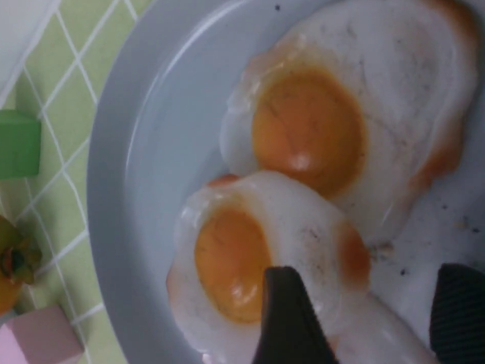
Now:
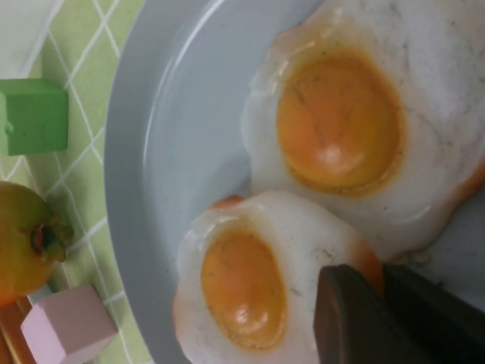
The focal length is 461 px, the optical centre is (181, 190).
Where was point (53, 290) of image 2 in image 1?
[19, 313]
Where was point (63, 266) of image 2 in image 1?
[30, 289]
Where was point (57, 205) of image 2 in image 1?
[26, 230]
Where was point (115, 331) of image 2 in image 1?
[81, 350]
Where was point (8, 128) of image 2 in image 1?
out of view
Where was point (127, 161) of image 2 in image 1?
[96, 184]
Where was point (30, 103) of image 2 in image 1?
[4, 131]
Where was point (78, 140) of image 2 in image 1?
[49, 167]
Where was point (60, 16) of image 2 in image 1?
[35, 53]
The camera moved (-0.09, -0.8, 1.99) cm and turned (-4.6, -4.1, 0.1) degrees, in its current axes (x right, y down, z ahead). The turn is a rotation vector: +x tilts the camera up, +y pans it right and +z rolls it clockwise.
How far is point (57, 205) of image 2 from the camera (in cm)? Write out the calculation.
Same point in image 1: (26, 230)
Lens distortion: small
With the camera's turn undone = (26, 230) rotated by (4.6, 4.1, -0.1) degrees = (62, 193)
Parallax in y = 193 − 205 = -12 px
Pixels from centre = 193 − 190 = 3 px
Depth = (focal length × move down − pixels from centre × move ahead) ÷ parallax = (461 × (-0.8) − 3 × 1.99) ÷ (-12) = (-368.8 − 5.97) ÷ (-12) = -374.77 ÷ (-12) = 31.2 cm
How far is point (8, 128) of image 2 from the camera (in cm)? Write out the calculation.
Same point in image 1: out of view, so can't triangulate
Depth ≈ 25.9 cm
